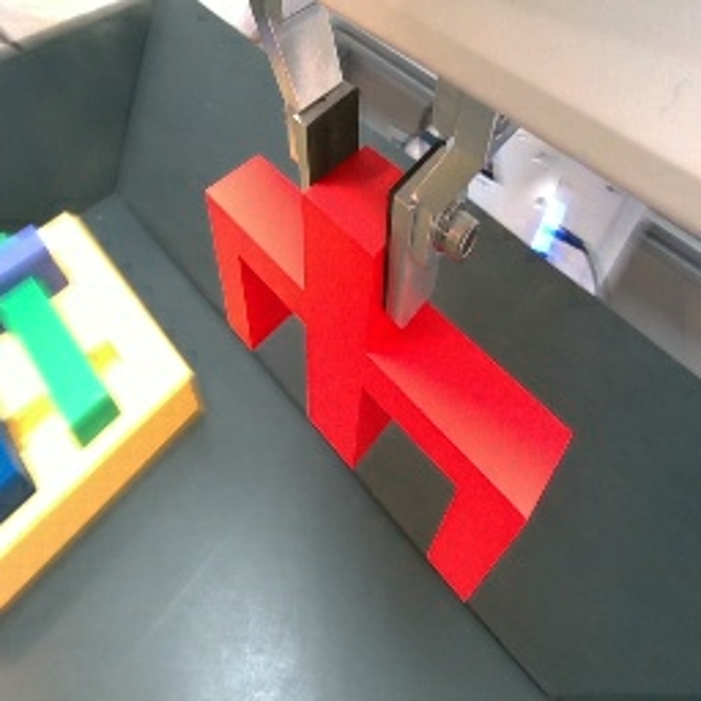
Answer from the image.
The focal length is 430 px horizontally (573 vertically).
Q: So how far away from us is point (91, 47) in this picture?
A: approximately 48.7 cm
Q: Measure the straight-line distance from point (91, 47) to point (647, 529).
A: approximately 64.0 cm
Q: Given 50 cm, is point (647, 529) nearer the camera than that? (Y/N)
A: Y
